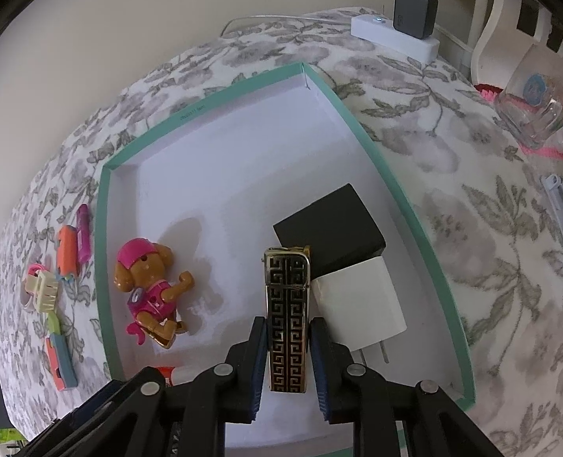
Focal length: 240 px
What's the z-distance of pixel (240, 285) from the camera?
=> 16 cm.
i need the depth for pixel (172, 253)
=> 17 cm.
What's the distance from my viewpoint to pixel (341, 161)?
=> 17 cm.
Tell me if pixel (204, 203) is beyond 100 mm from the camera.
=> Yes.
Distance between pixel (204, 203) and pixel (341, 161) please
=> 11 cm.
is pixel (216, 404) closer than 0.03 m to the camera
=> No.
